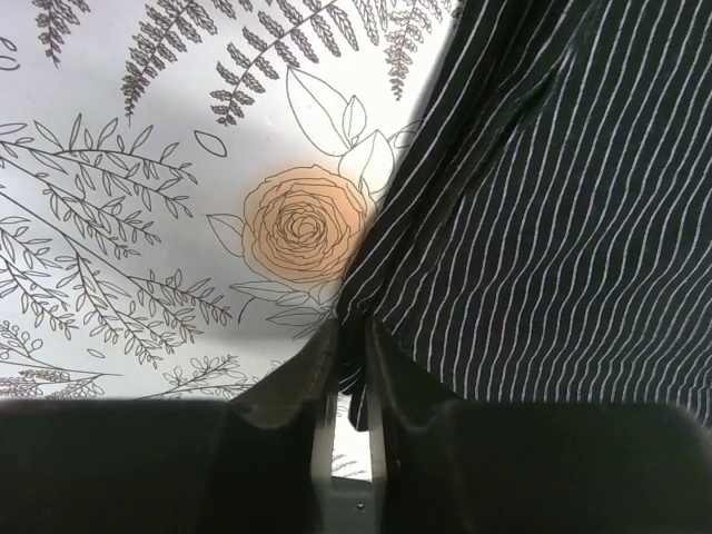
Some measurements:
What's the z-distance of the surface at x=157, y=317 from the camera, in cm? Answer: It's about 14.0 centimetres away.
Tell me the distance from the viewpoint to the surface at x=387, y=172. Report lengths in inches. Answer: The surface at x=387, y=172 sits about 4.9 inches away.
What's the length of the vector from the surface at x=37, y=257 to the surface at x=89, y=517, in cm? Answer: ~12.1 centimetres
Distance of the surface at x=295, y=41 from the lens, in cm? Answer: Approximately 10.3 centimetres.
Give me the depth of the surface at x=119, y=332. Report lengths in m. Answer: Depth: 0.142 metres.
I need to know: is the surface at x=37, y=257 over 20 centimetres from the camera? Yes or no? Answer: No.
